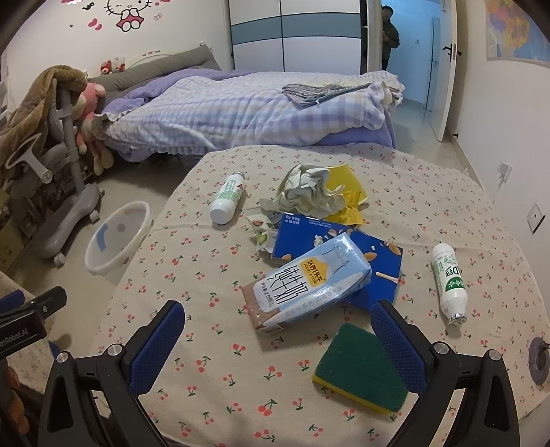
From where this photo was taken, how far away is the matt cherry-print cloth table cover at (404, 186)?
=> 400 mm
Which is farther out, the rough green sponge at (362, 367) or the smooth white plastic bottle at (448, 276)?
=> the smooth white plastic bottle
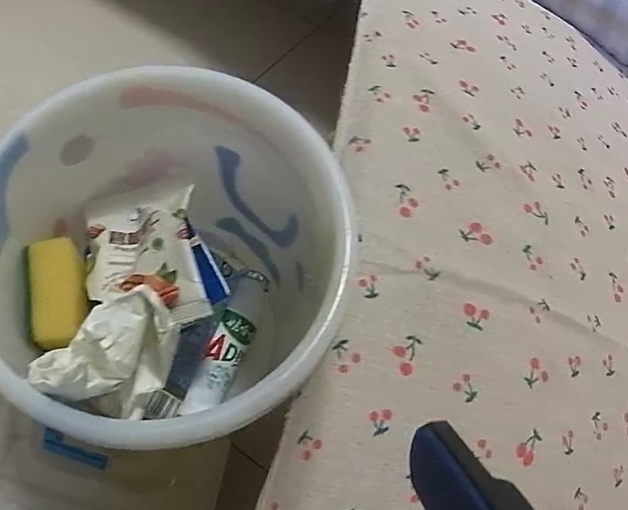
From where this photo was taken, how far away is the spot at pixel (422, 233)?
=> 248 mm
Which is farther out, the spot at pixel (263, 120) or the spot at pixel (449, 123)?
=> the spot at pixel (449, 123)
